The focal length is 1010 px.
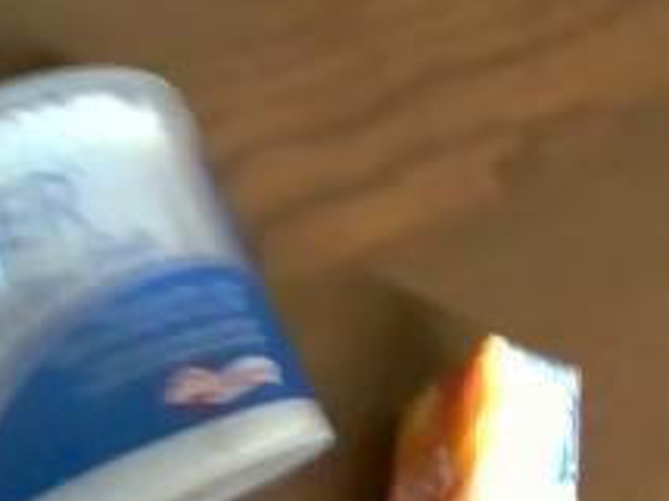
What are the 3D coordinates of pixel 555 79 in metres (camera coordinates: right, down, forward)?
(0.084, -0.066, 0.391)

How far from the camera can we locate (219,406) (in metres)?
0.176

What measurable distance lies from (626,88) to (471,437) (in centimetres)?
22.3

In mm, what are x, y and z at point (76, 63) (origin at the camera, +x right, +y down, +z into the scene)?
(-78, -56, 297)

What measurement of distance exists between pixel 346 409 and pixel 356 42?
0.448ft

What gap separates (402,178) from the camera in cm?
33.2

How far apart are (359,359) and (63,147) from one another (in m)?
0.129

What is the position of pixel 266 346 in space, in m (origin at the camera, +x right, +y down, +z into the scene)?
(-0.013, 0.018, 0.190)

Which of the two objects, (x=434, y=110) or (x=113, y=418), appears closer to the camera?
(x=113, y=418)

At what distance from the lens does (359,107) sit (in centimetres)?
33.9

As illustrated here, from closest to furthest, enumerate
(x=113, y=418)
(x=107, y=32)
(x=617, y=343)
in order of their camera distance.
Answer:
(x=113, y=418), (x=107, y=32), (x=617, y=343)

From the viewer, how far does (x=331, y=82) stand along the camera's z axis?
339 mm

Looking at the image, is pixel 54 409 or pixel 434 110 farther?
pixel 434 110

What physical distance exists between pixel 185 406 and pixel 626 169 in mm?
255

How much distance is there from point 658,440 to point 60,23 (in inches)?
8.84

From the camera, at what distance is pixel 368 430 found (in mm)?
282

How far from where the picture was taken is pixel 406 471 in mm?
259

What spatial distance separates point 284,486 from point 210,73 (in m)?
0.131

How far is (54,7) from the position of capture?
0.303 m

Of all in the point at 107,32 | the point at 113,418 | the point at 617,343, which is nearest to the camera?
the point at 113,418

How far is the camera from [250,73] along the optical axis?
32.5 centimetres

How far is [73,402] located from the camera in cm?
17.2

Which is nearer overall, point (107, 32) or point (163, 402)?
point (163, 402)
